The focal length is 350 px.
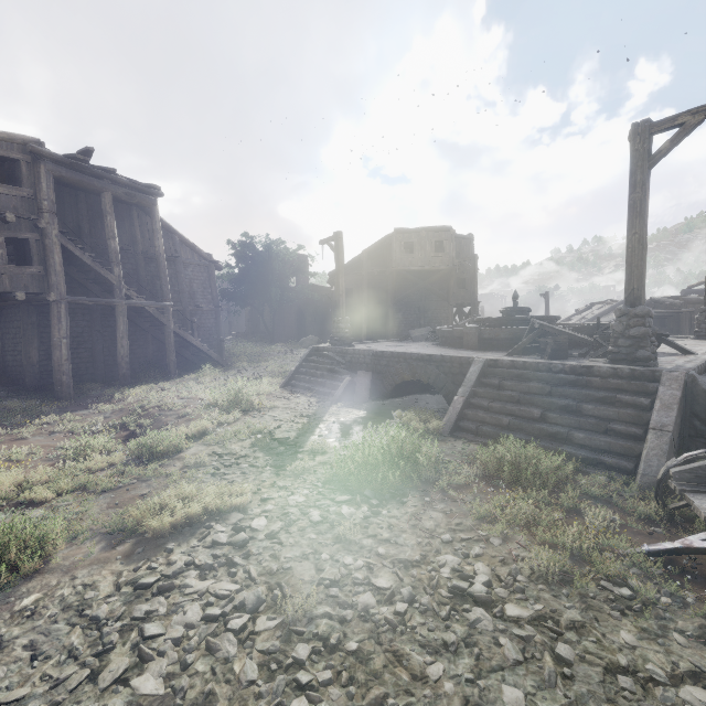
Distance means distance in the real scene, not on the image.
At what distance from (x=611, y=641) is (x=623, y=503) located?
8.77 ft

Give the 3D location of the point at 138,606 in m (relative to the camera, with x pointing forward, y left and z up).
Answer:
(3.30, 2.01, -2.37)

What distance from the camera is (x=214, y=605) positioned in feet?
11.0

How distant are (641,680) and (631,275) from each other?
23.0 feet

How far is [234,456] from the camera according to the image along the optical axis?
7109mm

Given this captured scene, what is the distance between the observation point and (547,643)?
2.86m

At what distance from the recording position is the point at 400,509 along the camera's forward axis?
4945 mm

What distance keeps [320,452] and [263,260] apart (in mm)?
30817

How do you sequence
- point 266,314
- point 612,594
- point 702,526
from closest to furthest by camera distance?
point 612,594 → point 702,526 → point 266,314

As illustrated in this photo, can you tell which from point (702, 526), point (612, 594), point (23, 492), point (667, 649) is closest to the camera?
point (667, 649)

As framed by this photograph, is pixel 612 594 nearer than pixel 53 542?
Yes

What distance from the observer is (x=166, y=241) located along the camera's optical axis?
20344 mm

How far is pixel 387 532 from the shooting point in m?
4.42

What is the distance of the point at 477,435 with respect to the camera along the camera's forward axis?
25.4 feet

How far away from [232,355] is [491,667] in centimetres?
2367

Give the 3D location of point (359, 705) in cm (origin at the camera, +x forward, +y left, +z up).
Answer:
(244, -4, -244)

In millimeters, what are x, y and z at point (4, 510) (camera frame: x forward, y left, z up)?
(5293, 5219, -2357)

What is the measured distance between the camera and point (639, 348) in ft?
22.9

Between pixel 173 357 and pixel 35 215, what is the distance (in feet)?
25.4

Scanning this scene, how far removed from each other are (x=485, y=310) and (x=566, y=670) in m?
79.8

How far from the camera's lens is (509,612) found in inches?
123

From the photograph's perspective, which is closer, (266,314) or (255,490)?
(255,490)

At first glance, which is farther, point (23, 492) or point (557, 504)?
point (23, 492)
